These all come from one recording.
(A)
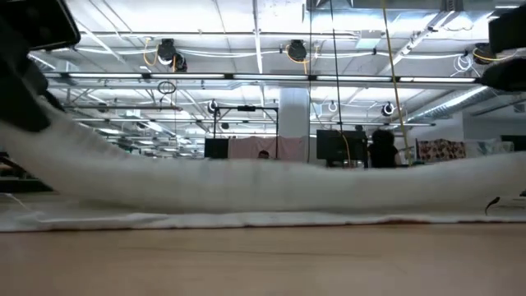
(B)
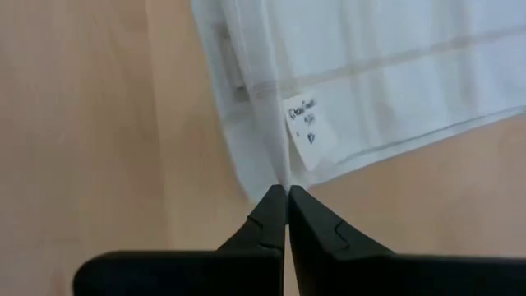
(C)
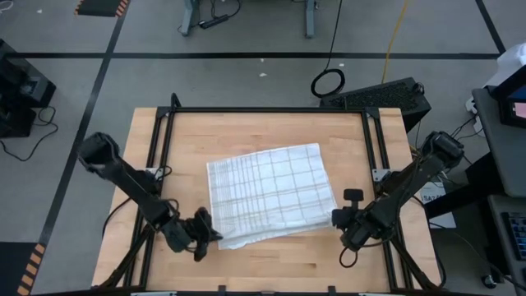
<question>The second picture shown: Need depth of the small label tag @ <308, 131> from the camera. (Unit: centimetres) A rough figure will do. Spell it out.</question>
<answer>sixteen centimetres</answer>
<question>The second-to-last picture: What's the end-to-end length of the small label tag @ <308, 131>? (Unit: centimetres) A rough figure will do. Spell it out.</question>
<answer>four centimetres</answer>
